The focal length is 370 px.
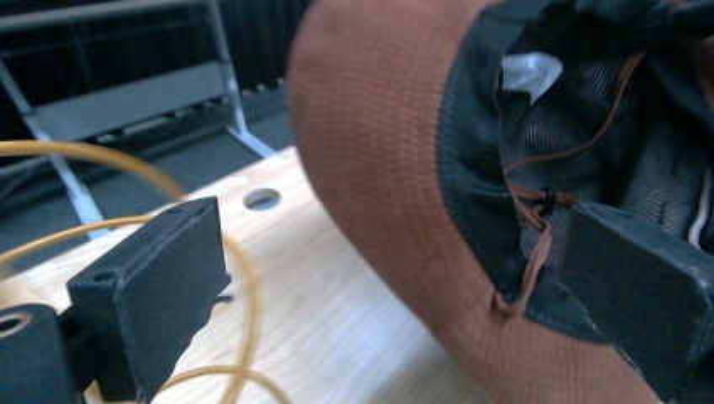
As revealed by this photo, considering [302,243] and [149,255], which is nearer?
[149,255]

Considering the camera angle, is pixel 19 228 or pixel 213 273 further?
pixel 19 228

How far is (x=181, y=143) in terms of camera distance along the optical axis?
1.880 m

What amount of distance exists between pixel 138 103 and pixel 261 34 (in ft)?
3.282

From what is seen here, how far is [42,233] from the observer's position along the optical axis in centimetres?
134.9

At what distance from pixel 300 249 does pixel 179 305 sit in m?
0.354

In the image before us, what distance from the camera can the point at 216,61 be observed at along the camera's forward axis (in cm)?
168.5

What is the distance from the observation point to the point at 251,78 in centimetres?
232.0

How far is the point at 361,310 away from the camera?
0.359 m

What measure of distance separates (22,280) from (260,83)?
7.142 ft

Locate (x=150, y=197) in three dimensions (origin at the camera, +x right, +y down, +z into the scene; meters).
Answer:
(-0.865, -0.020, 1.524)

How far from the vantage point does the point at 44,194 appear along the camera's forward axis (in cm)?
154.1

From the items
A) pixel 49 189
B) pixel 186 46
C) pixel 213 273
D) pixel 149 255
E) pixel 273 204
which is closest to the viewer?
pixel 149 255

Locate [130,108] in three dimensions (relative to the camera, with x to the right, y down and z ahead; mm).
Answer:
(-939, -389, 1504)

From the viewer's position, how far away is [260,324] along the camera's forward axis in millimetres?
350

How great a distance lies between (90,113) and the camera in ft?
4.636

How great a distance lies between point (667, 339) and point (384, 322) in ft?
0.978
